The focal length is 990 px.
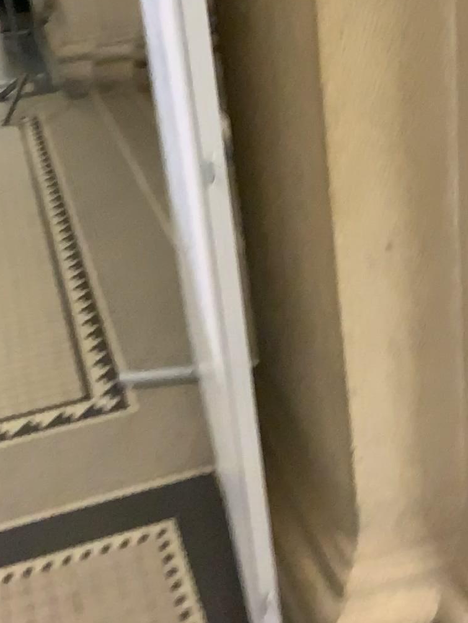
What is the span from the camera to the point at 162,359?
273cm

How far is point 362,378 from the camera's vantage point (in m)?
1.48

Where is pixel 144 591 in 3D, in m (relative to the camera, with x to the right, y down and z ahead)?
(-0.17, 0.54, 1.98)

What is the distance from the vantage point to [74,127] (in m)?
4.60

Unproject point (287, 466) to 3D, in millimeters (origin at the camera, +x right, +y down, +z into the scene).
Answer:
(99, 282, 1852)

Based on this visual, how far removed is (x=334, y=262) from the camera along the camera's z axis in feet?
4.56

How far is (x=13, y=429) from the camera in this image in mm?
2516

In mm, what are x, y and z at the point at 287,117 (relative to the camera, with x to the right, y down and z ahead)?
(76, -274, 1385)

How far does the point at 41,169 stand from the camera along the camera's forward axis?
4.13m

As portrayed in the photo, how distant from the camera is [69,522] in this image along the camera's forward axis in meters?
2.18

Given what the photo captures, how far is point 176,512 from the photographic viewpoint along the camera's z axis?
2164 mm

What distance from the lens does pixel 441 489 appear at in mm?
1593
